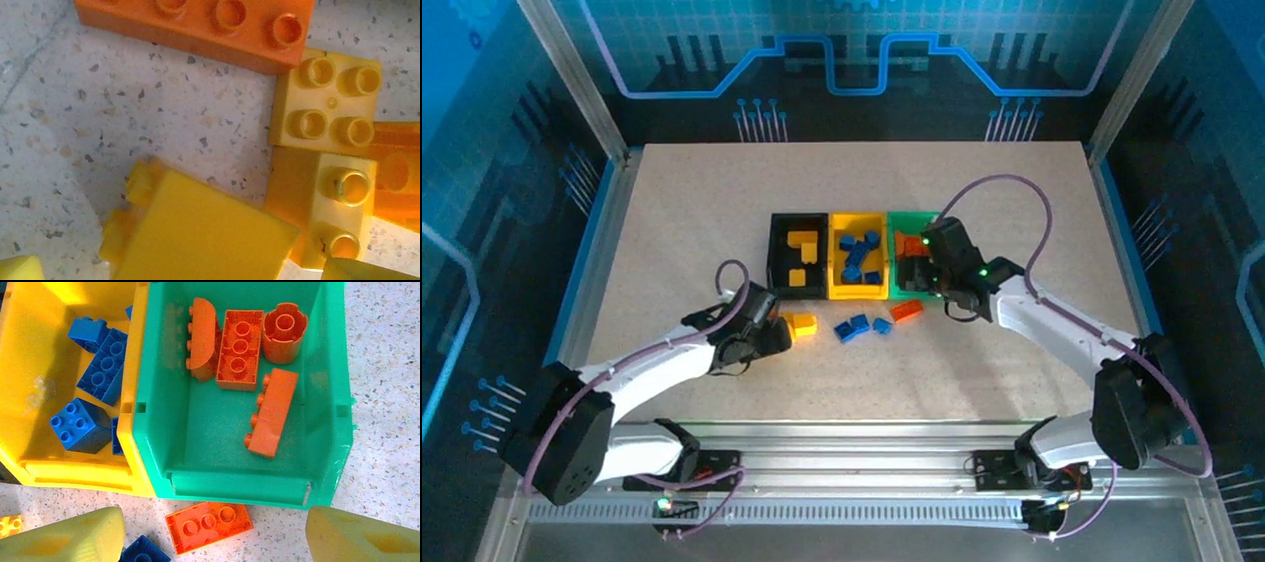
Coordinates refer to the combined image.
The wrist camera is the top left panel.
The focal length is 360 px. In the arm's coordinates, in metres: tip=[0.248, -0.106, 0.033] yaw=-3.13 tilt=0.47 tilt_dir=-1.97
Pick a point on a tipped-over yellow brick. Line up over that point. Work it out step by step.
Tipped-over yellow brick: at (200, 260)
Going straight down, the gripper lands at: (180, 275)
Gap right in the image ≈ 0.004 m
Gap up in the image ≈ 0.006 m
Image right, in the arm's axes = (cos(yaw), sin(yaw)) = (cos(-3.13), sin(-3.13)) = (-1.000, -0.012)
Image up, in the arm's axes = (-sin(yaw), cos(yaw)) = (0.012, -1.000)
Move = gap right * image right + gap up * image up = 0.004 * (-1.000, -0.012) + 0.006 * (0.012, -1.000) = (-0.004, -0.006) m
Target = tip + move = (0.248, -0.106) + (-0.004, -0.006) = (0.244, -0.112) m
Length of the move = sqrt((-0.004)^2 + (-0.006)^2) = 0.007 m
Lined up already (within 0.02 m)? 0.007 < 0.02, so yes
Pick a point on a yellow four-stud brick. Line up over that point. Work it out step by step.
Yellow four-stud brick: at (328, 104)
Going straight down, the gripper lands at: (180, 275)
Gap right in the image ≈ 0.050 m
Gap up in the image ≈ 0.045 m
Image right, in the arm's axes = (cos(yaw), sin(yaw)) = (cos(-3.13), sin(-3.13)) = (-1.000, -0.012)
Image up, in the arm's axes = (-sin(yaw), cos(yaw)) = (0.012, -1.000)
Move = gap right * image right + gap up * image up = 0.050 * (-1.000, -0.012) + 0.045 * (0.012, -1.000) = (-0.049, -0.046) m
Target = tip + move = (0.248, -0.106) + (-0.049, -0.046) = (0.199, -0.152) m
Length of the move = sqrt((-0.049)^2 + (-0.046)^2) = 0.067 m
Lined up already (within 0.02 m)? 0.067 >= 0.02, so no
